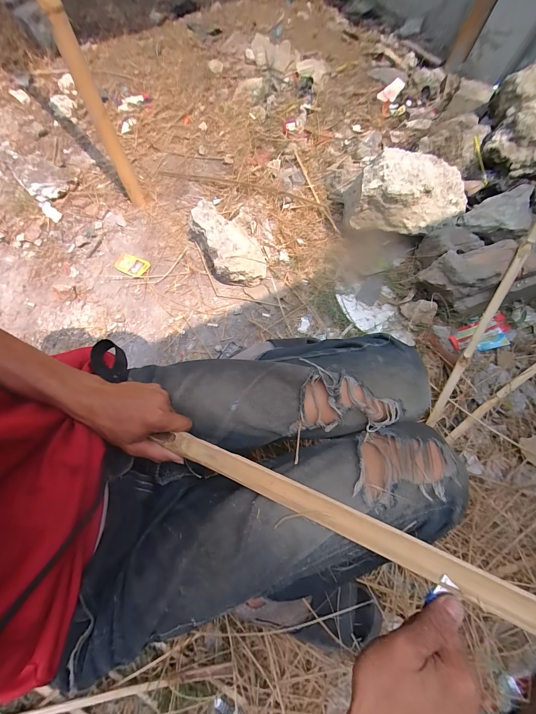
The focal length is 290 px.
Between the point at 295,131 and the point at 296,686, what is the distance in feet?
5.341

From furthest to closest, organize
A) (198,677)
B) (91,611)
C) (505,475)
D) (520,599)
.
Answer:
(505,475), (198,677), (91,611), (520,599)

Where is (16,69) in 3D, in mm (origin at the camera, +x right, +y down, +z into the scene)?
(-964, -1104, 1102)

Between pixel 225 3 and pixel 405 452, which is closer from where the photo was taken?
pixel 405 452

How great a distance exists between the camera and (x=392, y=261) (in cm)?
92.5

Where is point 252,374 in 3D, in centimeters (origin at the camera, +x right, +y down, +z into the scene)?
(-2.1, 2.3, 37.7)

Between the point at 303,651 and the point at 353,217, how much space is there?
3.536 feet

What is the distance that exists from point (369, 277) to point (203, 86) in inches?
39.68

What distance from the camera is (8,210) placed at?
0.939 metres

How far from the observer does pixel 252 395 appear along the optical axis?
1.208 ft

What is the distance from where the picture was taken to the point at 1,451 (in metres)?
0.257

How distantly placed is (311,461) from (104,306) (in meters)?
0.830

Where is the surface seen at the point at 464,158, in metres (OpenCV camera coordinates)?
(0.659, -0.667, 0.962)

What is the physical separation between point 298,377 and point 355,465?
11.7 centimetres

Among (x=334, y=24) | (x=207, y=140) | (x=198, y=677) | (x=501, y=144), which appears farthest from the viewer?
(x=334, y=24)

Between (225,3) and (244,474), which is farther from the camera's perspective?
(225,3)

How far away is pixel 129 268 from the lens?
90.8 cm

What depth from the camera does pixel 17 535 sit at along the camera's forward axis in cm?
27.1

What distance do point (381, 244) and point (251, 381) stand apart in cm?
77.9

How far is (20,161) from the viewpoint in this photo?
92.8 centimetres

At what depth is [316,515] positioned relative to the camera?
0.990 ft

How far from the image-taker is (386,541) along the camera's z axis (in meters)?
0.284

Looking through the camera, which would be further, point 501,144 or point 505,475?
point 501,144
